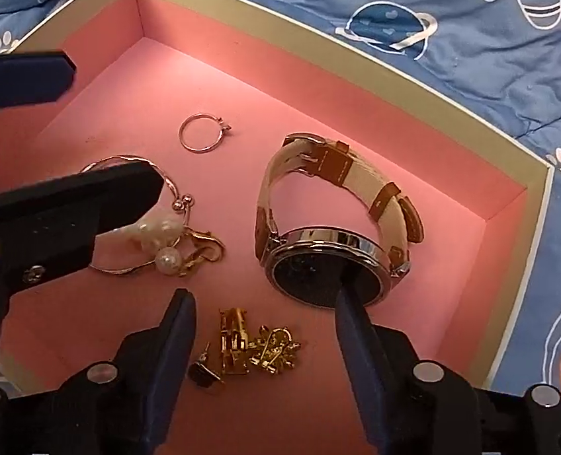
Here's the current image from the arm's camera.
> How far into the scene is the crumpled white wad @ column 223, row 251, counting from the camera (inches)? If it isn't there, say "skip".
skip
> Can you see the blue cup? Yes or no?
no
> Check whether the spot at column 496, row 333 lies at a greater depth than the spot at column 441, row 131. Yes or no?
no
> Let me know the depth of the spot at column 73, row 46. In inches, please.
5.9 inches
